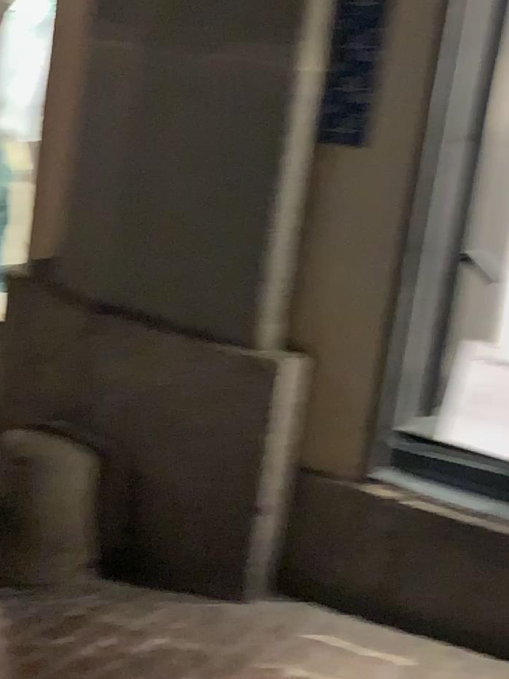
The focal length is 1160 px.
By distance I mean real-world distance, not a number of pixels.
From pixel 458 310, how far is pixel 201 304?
1448 millimetres

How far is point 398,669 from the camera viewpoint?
2.94 metres

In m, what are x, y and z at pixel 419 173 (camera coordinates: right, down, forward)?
(0.45, -0.45, 3.13)

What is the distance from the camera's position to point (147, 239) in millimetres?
3278

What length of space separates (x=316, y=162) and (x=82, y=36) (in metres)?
0.78

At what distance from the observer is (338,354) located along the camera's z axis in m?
3.25

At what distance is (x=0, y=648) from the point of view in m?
2.88

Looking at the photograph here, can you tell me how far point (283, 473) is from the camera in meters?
3.30

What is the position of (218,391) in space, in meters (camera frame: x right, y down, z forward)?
(-0.10, 0.15, 3.35)

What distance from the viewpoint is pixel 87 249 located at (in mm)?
3426

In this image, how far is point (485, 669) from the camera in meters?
3.01

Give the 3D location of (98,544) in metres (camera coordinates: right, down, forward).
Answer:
(-0.45, 0.59, 3.37)

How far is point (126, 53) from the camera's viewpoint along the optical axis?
3.27 m

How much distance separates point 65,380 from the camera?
3543mm
